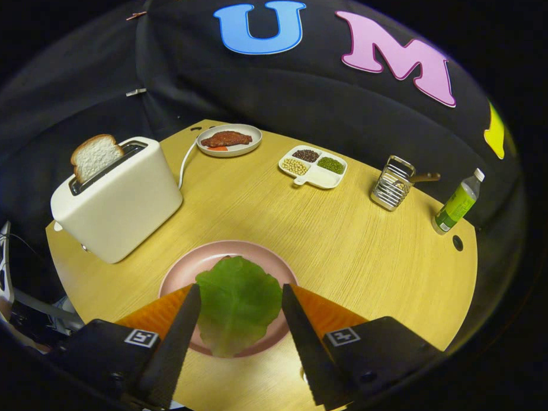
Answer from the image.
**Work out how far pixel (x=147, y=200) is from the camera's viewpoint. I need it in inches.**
10.8

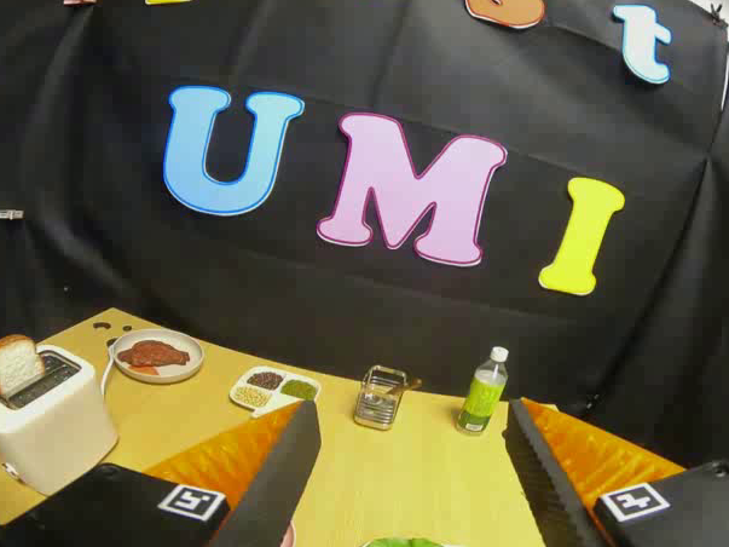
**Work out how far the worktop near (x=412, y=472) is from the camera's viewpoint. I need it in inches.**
22.0

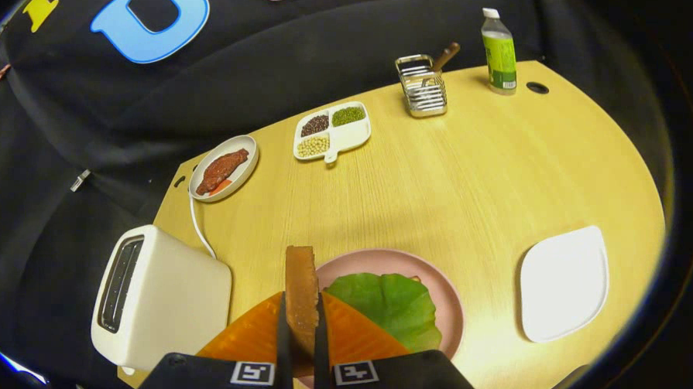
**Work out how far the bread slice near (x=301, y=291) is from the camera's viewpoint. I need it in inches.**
4.8

